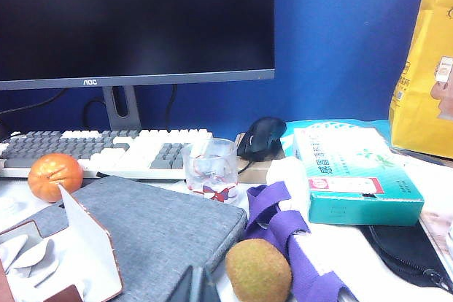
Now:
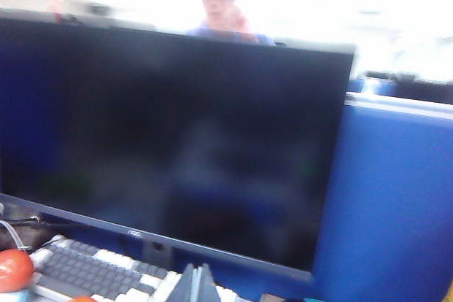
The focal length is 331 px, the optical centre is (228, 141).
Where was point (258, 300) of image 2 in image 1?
[233, 140]
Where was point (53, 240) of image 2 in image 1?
[13, 135]
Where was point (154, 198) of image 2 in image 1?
[100, 36]
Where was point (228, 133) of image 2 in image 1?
out of view
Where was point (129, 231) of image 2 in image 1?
[85, 81]
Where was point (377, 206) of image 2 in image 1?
[328, 5]
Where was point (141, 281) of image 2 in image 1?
[114, 142]
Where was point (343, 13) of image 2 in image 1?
out of view
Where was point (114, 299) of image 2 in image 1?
[88, 158]
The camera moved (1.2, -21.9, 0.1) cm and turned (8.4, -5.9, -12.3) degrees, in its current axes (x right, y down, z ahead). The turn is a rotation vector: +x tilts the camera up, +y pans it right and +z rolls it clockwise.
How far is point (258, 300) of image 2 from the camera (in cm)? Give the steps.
Same point in image 1: (233, 140)
Lens distortion: small
Without the rotation = (233, 140) rotated by (-8.4, 5.9, 12.3) degrees = (262, 193)
Parallax in y = 193 − 300 = -107 px
Pixels from centre = 193 − 141 = 52 px
Depth = (focal length × move down − pixels from centre × move ahead) ÷ parallax = (331 × (-21.9) − 52 × 0.1) ÷ (-107) = (-7248.9 − 5.2) ÷ (-107) = -7254.1 ÷ (-107) = 67.8 cm
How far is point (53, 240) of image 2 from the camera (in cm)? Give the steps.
Same point in image 1: (13, 135)
Lens distortion: small
Without the rotation = (13, 135) rotated by (-8.4, 5.9, 12.3) degrees = (59, 143)
Parallax in y = 143 − 240 = -97 px
Pixels from centre = 143 − 141 = 2 px
Depth = (focal length × move down − pixels from centre × move ahead) ÷ parallax = (331 × (-21.9) − 2 × 0.1) ÷ (-97) = (-7248.9 − 0.2) ÷ (-97) = -7249.1 ÷ (-97) = 74.7 cm
